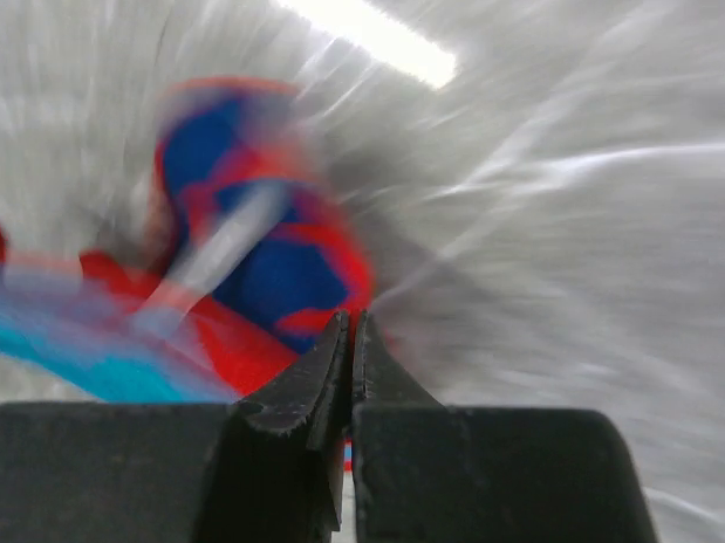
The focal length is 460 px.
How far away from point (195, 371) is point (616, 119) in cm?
24.9

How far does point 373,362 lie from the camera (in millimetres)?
100

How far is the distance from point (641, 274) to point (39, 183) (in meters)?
0.372

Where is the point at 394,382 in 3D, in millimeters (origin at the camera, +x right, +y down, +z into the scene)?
(6, 21, 89)

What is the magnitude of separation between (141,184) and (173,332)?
9.7 centimetres

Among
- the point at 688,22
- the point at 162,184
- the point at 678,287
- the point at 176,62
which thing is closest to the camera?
the point at 688,22

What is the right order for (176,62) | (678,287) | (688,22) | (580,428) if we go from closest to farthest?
(580,428) < (688,22) < (678,287) < (176,62)

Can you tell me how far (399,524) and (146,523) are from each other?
0.016 metres

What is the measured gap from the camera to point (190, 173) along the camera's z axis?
0.265 meters

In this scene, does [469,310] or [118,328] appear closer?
[469,310]

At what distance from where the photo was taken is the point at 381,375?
9.2 cm

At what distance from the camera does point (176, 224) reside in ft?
0.930

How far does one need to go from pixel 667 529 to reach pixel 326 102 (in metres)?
0.293

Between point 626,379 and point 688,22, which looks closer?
point 688,22

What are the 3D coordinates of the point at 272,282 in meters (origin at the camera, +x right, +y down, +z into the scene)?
(-0.052, 0.006, 0.266)

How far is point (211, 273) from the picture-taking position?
271 millimetres

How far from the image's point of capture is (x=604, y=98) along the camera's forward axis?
198mm

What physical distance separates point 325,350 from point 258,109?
0.602 feet

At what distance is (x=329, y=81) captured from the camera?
0.767 feet

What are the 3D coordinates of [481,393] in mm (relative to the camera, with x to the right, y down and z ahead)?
(67, 68, 256)

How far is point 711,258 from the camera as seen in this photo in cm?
20.2

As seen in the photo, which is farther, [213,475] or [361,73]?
[361,73]

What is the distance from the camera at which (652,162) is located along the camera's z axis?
7.84 inches
